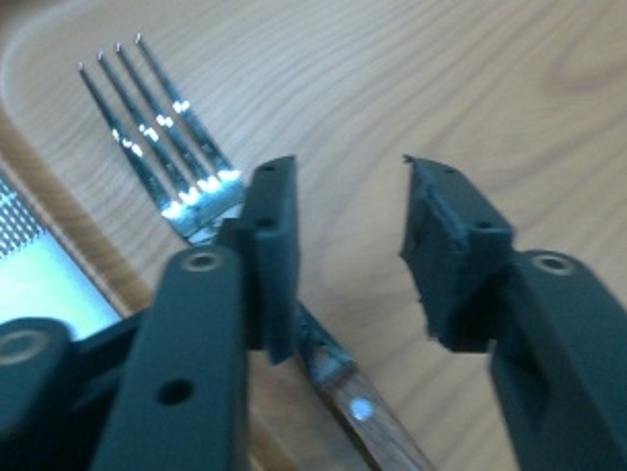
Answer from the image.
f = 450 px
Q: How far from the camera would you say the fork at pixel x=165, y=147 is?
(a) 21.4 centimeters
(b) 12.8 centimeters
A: b
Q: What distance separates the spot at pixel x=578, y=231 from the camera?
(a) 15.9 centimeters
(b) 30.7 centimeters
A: a
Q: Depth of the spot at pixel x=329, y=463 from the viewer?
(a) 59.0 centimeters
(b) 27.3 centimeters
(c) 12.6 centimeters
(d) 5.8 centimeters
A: c
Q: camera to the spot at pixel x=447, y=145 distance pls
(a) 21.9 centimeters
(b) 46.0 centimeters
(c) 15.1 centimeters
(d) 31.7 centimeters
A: c
